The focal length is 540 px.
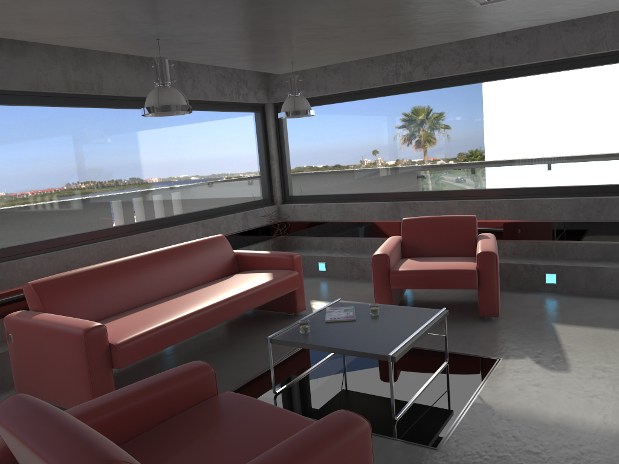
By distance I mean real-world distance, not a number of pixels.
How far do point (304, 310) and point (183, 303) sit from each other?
1.57 metres

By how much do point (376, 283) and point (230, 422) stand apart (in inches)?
120

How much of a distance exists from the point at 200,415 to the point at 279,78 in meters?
5.95

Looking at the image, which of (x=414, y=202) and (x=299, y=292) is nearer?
(x=299, y=292)

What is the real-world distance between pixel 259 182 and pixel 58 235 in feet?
10.6

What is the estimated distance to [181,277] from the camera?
522 cm

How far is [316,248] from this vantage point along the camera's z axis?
25.5 feet

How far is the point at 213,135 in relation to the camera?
706cm

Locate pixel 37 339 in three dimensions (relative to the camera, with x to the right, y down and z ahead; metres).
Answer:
(-1.94, 0.77, 3.82)

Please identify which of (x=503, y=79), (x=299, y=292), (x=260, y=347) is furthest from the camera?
(x=503, y=79)

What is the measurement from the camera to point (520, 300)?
556 cm

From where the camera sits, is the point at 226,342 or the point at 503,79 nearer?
the point at 226,342

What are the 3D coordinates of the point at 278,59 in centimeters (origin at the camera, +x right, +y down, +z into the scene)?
(-31, -173, 537)

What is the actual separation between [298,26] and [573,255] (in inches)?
157

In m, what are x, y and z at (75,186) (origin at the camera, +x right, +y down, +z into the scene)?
(-2.36, -0.45, 5.39)

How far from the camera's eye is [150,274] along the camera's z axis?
16.2 feet

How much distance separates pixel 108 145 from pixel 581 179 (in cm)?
516

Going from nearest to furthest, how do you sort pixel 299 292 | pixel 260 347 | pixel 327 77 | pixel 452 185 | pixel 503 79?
pixel 260 347 < pixel 299 292 < pixel 503 79 < pixel 452 185 < pixel 327 77

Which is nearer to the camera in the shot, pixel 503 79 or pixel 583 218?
pixel 583 218

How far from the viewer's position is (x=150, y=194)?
6193mm

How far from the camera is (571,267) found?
5601mm

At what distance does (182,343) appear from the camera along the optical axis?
16.8ft

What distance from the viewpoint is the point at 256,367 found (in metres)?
4.36
